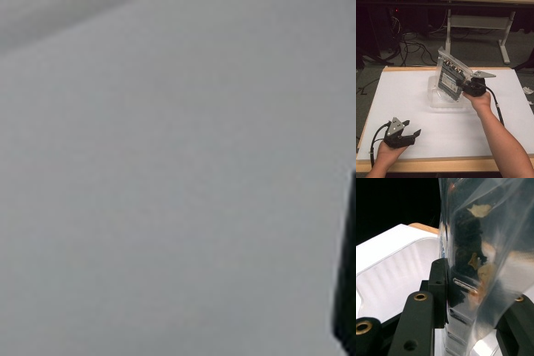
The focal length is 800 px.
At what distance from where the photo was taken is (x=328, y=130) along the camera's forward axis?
0.23m

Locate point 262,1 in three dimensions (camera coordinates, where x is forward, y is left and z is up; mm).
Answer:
(263, -25, 56)

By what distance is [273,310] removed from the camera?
0.18 metres

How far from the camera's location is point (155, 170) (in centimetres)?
20.4

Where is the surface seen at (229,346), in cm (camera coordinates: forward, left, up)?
(17.3, -1.0, -3.6)

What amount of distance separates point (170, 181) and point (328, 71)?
69 mm

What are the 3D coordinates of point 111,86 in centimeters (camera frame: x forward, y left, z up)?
(22.3, 1.9, 2.6)

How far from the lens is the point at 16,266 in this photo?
0.578ft

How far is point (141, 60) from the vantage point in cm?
23.2

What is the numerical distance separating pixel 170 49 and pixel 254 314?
0.09 meters

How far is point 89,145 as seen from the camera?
20.6cm

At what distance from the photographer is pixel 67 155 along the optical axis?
0.20 meters

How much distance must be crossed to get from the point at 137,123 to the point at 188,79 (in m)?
0.03

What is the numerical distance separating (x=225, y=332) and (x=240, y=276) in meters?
0.01

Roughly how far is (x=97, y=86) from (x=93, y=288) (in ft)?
0.22

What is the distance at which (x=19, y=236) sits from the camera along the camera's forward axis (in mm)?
182

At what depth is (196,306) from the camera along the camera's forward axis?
0.587 feet
